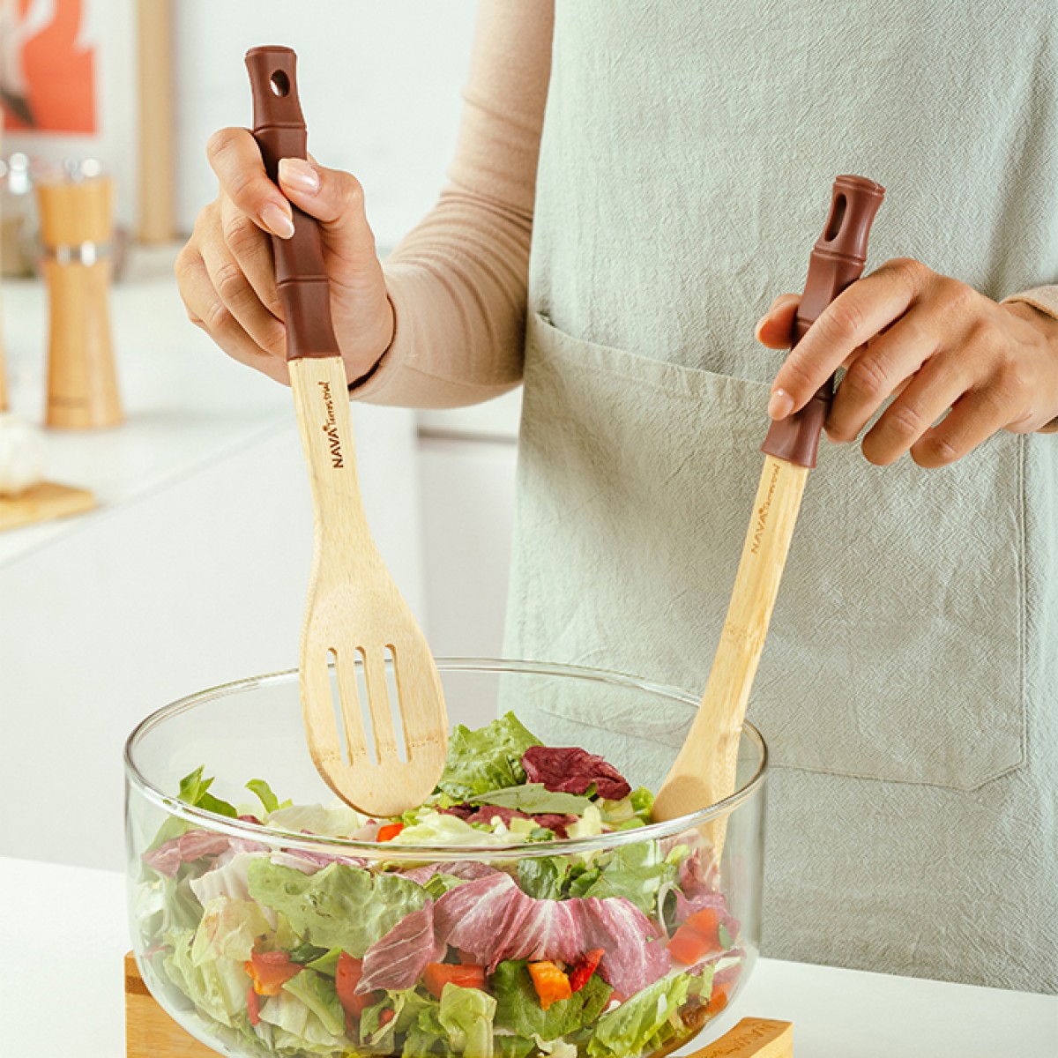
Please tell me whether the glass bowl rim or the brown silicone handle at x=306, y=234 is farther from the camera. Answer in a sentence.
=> It would be the brown silicone handle.
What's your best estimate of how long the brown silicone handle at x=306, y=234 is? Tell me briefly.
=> around 12.5 cm
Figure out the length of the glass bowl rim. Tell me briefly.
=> Estimated 21.9 cm.
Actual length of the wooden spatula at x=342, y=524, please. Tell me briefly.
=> 30.7 cm end to end.
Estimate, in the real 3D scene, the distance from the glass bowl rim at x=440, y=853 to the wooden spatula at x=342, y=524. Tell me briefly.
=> Straight line: 19.4 cm.
